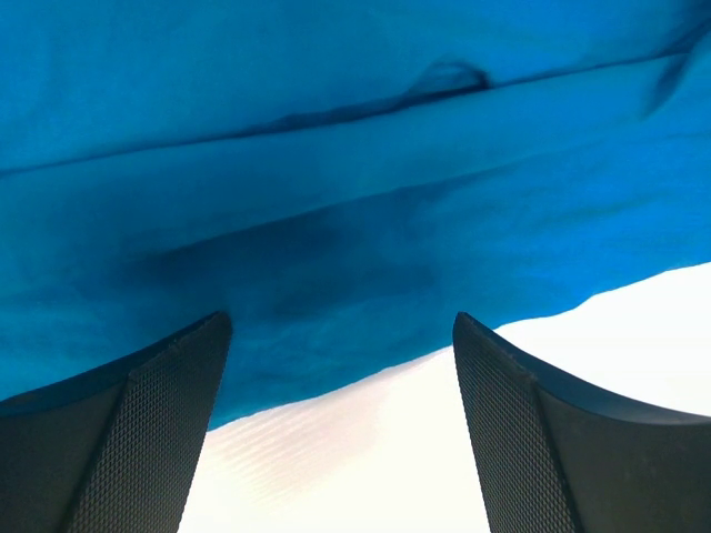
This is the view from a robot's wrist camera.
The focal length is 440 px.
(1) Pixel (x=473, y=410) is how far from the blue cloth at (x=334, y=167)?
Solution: roughly 3.4in
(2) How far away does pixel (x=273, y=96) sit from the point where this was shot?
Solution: roughly 5.0in
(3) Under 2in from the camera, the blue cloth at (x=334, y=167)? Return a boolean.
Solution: false
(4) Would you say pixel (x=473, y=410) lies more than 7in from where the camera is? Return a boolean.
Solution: false
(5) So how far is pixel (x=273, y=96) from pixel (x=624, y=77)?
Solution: roughly 5.2in
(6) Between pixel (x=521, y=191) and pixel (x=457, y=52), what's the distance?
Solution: roughly 2.4in
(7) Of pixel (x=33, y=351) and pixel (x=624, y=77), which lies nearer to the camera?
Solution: pixel (x=33, y=351)
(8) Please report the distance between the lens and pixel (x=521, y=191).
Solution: roughly 6.8in
